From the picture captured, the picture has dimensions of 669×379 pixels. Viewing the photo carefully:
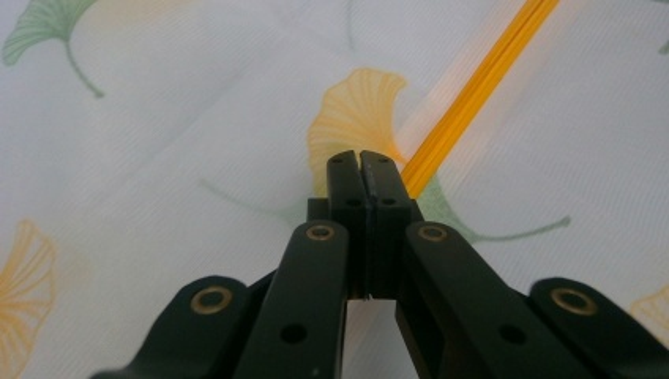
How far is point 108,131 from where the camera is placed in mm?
121

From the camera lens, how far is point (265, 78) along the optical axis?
0.124 m

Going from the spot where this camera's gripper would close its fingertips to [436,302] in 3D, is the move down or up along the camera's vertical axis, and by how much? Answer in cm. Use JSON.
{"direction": "down", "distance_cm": 1.7}

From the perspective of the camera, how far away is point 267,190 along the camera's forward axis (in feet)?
0.387

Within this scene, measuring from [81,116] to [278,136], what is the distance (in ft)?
0.236

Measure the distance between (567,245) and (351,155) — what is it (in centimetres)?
7.8

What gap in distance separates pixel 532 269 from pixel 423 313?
0.198 feet

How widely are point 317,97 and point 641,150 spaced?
0.386ft

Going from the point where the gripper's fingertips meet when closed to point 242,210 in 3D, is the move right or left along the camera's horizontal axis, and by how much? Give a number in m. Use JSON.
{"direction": "left", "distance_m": 0.041}

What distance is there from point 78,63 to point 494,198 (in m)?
0.159

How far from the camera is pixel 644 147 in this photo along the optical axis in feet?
0.402

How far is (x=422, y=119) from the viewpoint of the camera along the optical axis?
12.2cm

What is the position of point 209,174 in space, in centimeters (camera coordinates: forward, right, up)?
(11.8, -4.3, 0.5)

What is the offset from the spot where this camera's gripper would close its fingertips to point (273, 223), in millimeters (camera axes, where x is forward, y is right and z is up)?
(4, -30, -9)

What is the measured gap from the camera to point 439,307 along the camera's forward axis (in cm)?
5.7

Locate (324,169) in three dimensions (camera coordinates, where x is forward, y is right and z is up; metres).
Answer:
(0.120, -0.004, 0.007)

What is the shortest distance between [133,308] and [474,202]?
116 millimetres

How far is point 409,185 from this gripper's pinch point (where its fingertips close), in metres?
0.016

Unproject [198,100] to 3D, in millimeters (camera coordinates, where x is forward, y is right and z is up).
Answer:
(122, -49, 32)

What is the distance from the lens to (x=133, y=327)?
0.108 meters

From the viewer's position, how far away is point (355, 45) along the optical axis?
0.127 metres

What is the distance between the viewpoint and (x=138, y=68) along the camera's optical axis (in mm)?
127
